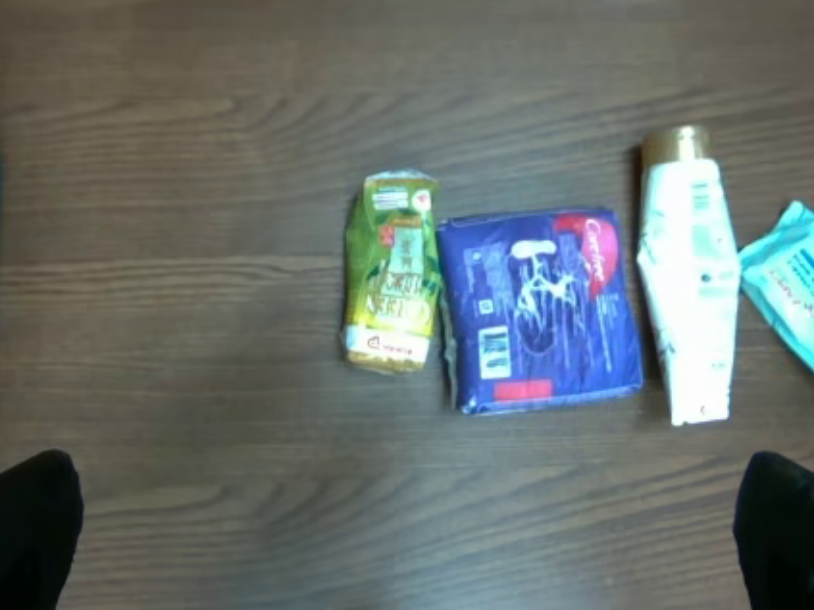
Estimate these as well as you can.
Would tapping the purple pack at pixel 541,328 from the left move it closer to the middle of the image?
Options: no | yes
no
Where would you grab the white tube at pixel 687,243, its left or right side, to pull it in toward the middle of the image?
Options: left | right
left
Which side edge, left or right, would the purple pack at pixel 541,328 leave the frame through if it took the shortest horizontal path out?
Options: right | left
right
